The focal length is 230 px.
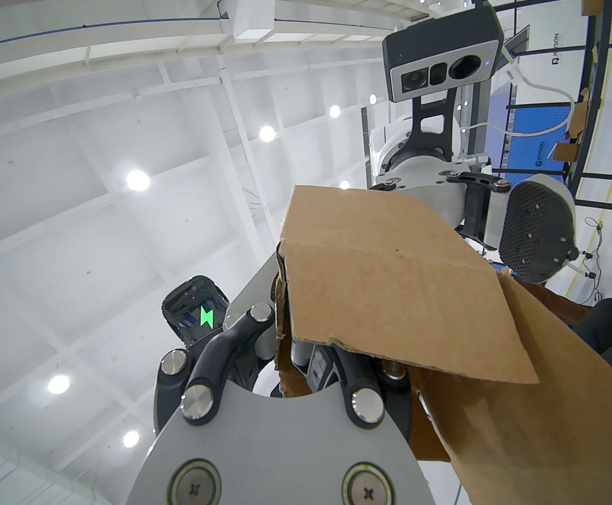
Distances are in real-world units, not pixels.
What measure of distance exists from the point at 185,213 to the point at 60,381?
3259mm

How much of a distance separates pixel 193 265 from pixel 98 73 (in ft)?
9.38

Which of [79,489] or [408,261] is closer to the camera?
[408,261]

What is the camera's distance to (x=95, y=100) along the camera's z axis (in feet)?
9.08

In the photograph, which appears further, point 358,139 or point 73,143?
point 358,139

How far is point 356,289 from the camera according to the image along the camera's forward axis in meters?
0.07

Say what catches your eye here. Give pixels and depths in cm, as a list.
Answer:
- carton [393,286]: 7.4 cm

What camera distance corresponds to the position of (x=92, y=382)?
3.69 m

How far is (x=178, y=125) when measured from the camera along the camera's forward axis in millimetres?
3277

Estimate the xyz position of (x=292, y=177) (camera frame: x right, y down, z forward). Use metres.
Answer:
(0.030, -1.383, 4.379)

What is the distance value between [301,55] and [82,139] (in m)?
3.68

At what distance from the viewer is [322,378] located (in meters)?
0.08

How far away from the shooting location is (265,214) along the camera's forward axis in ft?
13.66

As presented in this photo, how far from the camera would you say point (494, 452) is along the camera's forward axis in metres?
0.06

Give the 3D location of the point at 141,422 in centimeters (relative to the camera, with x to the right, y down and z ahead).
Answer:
(-278.2, 324.5, 425.9)

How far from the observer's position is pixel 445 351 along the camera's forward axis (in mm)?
61

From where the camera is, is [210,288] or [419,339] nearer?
[419,339]

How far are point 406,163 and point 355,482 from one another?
22.0 cm
